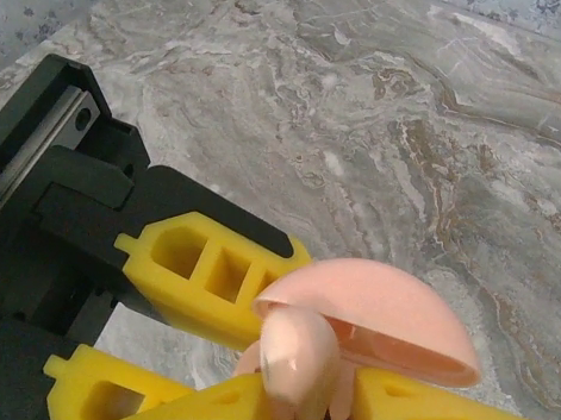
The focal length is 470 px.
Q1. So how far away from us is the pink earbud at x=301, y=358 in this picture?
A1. 7.8 centimeters

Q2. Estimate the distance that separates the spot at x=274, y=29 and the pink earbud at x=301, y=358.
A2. 52.9 centimeters

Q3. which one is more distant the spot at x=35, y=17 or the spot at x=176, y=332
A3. The spot at x=35, y=17

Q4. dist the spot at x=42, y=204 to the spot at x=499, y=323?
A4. 31.6 centimeters

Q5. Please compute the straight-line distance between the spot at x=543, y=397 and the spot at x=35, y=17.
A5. 71.8 centimeters

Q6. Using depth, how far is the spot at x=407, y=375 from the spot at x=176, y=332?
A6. 30.3 centimeters

